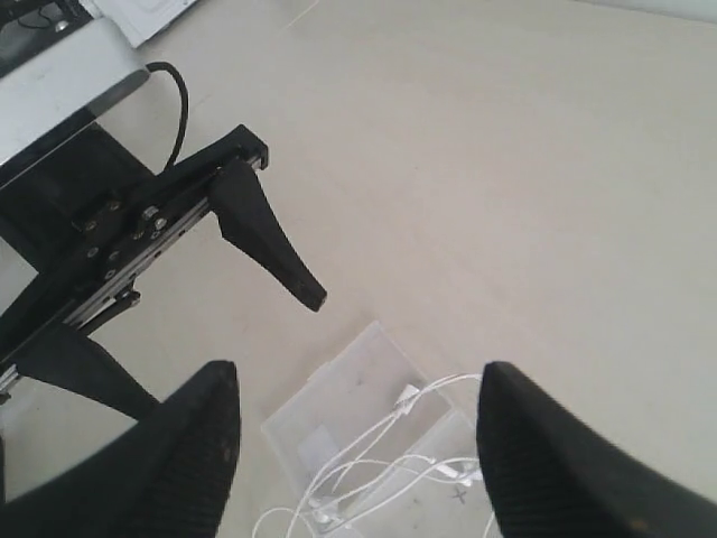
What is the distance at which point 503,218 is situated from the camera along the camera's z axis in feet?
1.383

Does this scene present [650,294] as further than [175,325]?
No

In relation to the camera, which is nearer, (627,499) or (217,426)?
(627,499)

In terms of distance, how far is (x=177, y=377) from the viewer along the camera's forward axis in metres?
0.489

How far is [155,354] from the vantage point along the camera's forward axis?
0.521 m

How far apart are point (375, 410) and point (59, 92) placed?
0.883ft

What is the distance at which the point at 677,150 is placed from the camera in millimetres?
388

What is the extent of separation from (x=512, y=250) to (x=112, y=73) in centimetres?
29.1

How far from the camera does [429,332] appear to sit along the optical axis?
0.390 m

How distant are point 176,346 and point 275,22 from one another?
583 millimetres

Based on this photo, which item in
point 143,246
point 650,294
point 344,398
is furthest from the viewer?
point 344,398

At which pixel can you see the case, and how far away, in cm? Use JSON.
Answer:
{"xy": [346, 393], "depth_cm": 39.2}

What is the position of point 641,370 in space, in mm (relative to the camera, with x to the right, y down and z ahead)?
(159, 68, 311)

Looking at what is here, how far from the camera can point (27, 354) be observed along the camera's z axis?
212mm

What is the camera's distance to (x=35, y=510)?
0.065m

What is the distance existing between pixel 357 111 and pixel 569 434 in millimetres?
554

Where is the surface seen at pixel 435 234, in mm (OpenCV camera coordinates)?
(63, -11, 444)

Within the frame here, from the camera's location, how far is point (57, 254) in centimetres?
21.3
